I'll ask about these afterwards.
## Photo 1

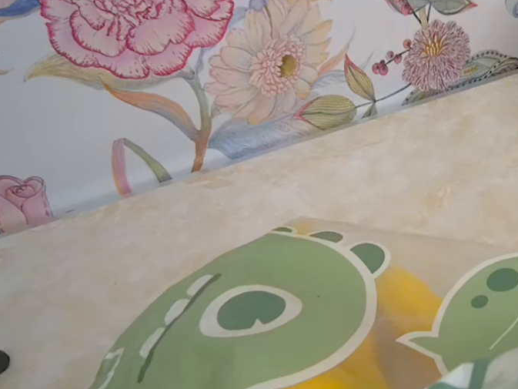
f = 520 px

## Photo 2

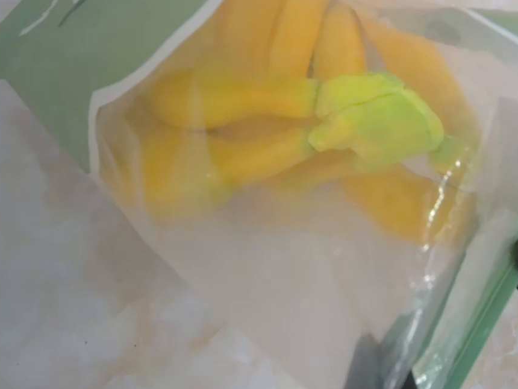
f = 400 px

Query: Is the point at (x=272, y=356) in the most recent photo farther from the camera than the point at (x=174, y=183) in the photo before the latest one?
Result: No
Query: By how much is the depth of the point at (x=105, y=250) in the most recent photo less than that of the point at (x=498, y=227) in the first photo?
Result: 156 mm
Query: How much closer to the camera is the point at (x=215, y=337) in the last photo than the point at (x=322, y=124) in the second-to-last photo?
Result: 361 mm
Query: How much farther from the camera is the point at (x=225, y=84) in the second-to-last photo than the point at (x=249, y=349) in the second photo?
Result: 315 mm
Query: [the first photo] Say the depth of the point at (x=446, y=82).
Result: Around 610 mm
